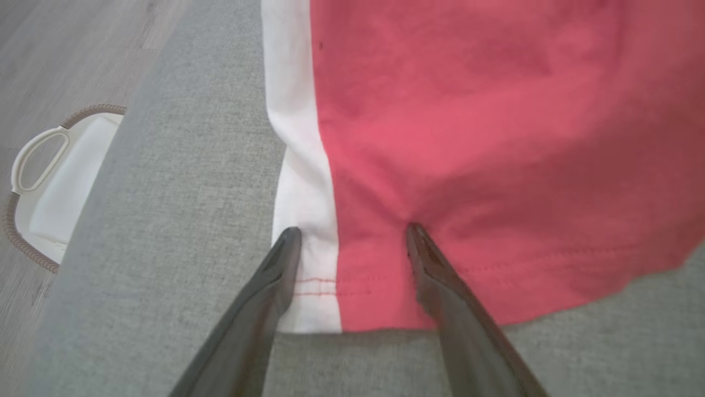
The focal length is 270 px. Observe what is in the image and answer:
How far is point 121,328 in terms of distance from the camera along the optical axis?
103 millimetres

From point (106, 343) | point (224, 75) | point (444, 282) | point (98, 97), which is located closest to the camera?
point (444, 282)

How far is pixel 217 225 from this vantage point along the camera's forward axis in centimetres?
10.8

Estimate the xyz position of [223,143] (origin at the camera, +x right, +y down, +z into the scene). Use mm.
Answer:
(-57, -30, 119)

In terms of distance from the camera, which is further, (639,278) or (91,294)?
(91,294)

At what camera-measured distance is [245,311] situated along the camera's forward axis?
6.7 centimetres

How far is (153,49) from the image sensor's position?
2.096ft

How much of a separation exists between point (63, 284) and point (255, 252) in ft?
0.326

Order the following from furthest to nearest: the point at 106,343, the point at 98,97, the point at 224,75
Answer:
the point at 98,97 → the point at 224,75 → the point at 106,343

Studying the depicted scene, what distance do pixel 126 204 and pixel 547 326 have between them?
17.7 centimetres

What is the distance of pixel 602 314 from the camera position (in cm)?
8.5

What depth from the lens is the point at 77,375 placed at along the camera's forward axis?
0.102 m

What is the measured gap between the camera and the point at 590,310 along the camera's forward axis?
8.6cm

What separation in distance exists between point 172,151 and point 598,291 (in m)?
0.179

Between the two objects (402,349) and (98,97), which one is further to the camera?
(98,97)

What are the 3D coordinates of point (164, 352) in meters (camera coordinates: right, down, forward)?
(-0.070, 0.053, 0.097)

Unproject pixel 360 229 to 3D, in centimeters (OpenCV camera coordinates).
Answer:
(0.3, 0.7, 9.9)

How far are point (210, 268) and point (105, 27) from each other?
97.4 cm

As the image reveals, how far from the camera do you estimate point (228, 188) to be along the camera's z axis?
0.366 ft

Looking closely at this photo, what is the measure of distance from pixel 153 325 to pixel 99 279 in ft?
0.122

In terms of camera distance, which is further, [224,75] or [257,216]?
[224,75]

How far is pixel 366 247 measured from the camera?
10.0 cm

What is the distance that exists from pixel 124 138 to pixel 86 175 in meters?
0.421
